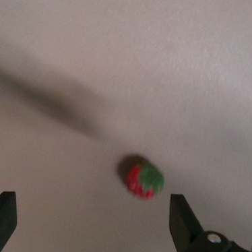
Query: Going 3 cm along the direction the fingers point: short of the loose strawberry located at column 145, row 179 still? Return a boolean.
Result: True
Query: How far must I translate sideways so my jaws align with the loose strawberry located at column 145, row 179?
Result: 0.040 m to the right
